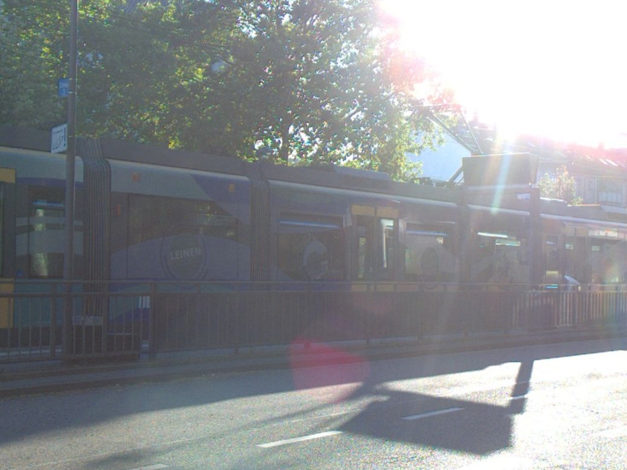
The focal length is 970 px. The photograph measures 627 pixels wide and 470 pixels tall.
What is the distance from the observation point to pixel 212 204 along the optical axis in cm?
1663

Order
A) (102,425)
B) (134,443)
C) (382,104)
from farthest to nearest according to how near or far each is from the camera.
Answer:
(382,104)
(102,425)
(134,443)

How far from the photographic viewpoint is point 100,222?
1500cm

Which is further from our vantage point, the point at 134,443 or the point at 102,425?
the point at 102,425

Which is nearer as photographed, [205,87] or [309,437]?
[309,437]

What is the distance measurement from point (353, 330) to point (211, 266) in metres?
2.85

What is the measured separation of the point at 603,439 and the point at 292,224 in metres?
10.3

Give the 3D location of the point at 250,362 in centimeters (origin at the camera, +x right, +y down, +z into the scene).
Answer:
(-83, 163, 1316)

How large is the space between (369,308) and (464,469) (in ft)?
27.4

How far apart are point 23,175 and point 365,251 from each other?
24.8ft

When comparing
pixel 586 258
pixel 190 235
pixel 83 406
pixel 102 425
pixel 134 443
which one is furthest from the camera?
pixel 586 258

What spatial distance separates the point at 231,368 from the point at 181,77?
26507mm

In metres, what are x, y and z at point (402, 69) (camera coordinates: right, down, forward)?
(3.58, -6.36, 39.18)

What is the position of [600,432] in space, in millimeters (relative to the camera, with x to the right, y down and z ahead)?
(2651, 1743, 8802)

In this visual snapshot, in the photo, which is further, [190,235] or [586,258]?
[586,258]

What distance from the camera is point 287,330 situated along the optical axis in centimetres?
1417

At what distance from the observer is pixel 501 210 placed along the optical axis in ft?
77.9

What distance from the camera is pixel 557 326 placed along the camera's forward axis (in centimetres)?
2025

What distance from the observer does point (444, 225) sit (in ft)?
70.7

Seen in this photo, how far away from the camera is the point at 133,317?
15390 mm

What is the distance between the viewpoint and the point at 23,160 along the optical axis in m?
14.1

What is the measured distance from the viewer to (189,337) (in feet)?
42.0

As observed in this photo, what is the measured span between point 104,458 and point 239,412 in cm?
238
